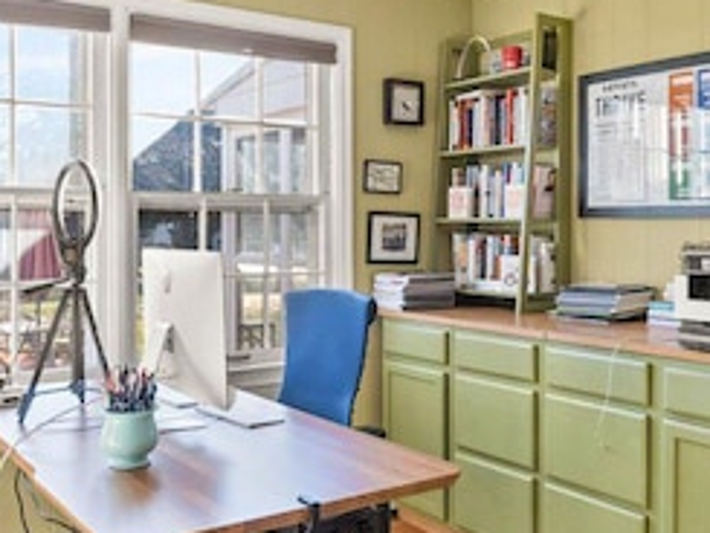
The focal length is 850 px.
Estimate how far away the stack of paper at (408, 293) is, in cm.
388.5
